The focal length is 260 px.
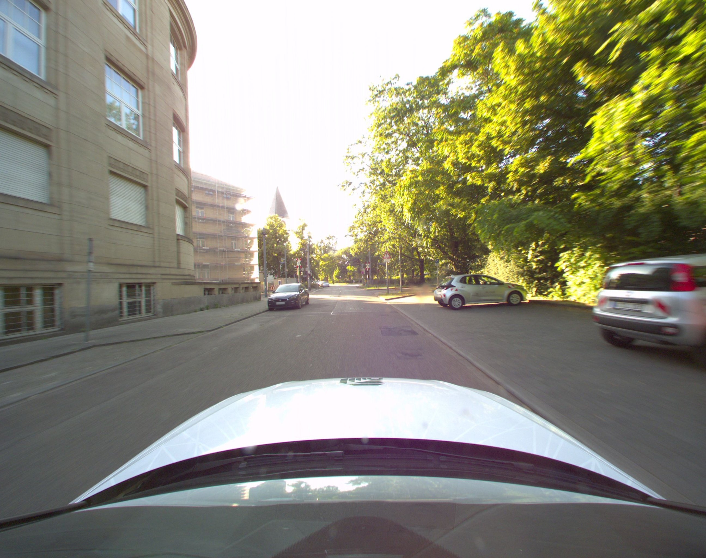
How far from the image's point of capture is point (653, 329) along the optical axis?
3.87 meters

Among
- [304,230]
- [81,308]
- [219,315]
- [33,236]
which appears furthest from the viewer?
[304,230]

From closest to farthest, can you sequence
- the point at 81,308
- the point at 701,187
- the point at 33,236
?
1. the point at 701,187
2. the point at 33,236
3. the point at 81,308

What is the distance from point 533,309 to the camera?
388 inches

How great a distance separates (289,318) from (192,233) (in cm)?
882

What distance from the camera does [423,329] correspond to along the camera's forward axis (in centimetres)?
786

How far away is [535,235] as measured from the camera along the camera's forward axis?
9416mm

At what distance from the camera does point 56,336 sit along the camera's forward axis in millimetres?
7763

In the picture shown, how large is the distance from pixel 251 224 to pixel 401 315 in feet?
114

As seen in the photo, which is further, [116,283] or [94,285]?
[116,283]

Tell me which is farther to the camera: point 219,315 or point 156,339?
point 219,315

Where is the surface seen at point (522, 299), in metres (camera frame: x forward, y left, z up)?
(11.48, -7.14, -0.95)

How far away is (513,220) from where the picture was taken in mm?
9024

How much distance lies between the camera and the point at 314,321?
9.97m

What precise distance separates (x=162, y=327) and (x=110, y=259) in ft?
10.5

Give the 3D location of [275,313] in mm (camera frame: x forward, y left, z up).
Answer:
(13076, 4093, -1774)

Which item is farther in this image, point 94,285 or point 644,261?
point 94,285

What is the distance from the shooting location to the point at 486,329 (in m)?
7.03

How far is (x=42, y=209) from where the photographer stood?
7751mm

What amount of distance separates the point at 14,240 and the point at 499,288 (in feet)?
52.7

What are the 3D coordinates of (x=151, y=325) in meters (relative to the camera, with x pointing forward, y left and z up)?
(9.97, 7.80, -1.78)

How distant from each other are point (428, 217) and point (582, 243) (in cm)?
968

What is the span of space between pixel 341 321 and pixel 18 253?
9238 mm
